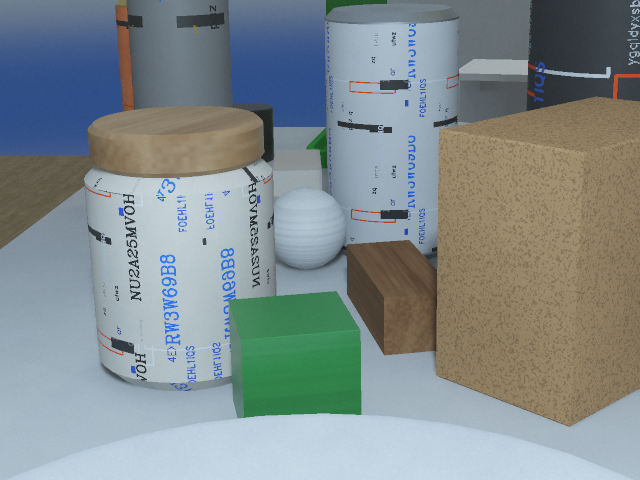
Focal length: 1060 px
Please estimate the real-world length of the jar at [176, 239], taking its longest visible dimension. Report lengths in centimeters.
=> 10.8 cm
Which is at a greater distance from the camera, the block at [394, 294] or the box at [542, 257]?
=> the block
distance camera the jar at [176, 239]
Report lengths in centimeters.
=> 36.2 cm
